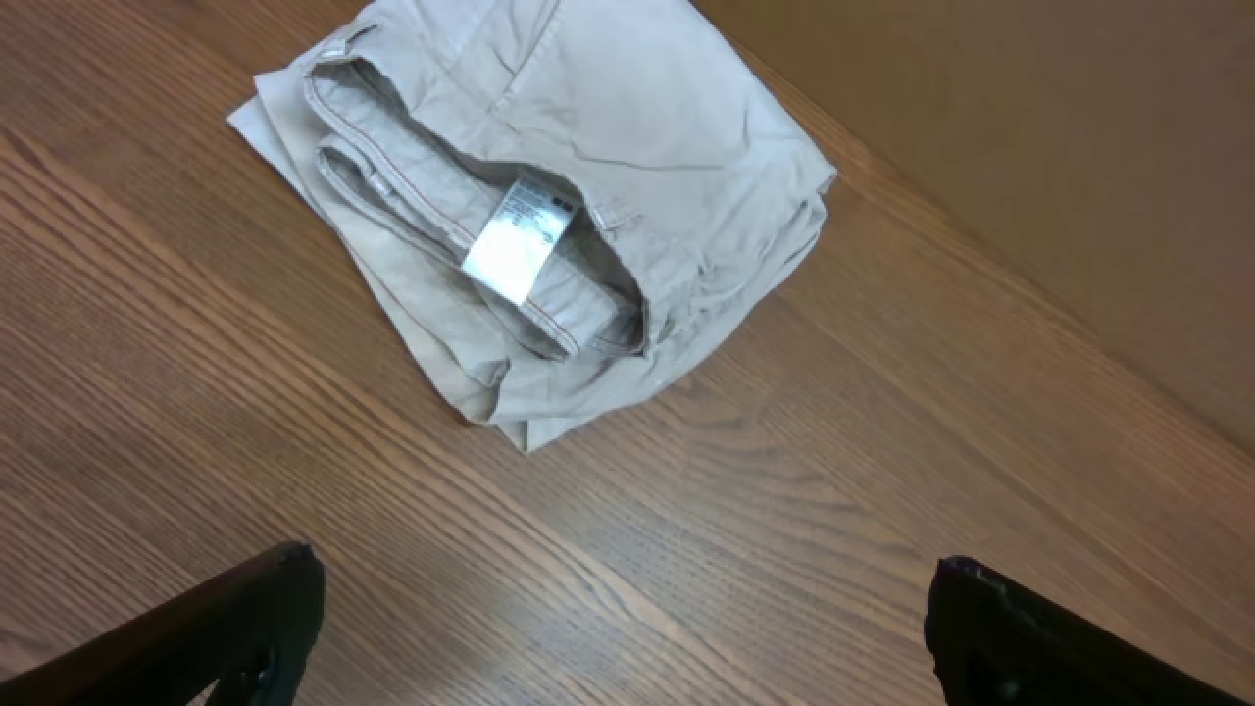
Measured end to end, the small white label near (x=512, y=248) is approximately 0.063 m.
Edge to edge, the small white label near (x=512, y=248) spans 0.034 m.
